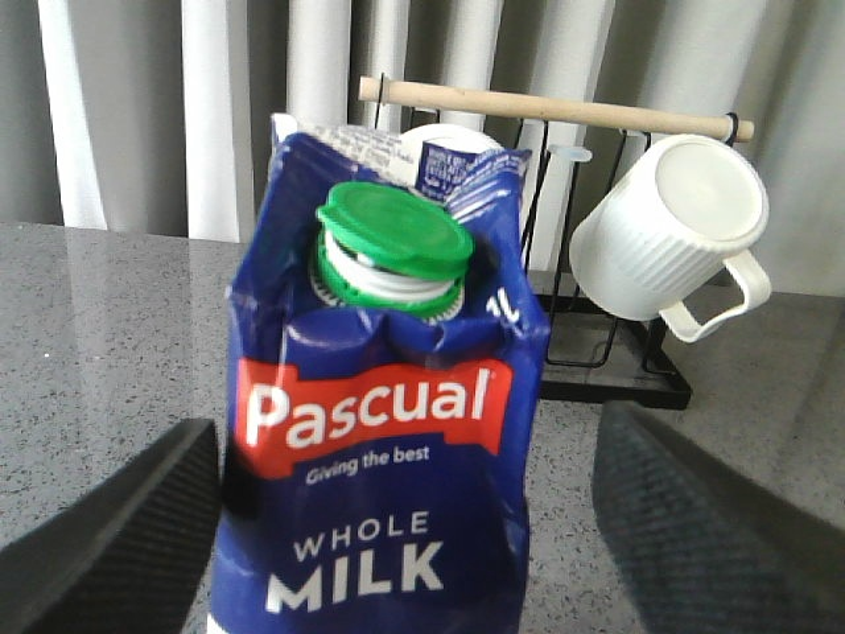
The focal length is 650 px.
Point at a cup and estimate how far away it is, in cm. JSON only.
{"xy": [684, 214], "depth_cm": 35.0}
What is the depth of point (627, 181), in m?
0.37
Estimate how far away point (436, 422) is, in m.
0.12
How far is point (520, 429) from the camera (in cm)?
12.5
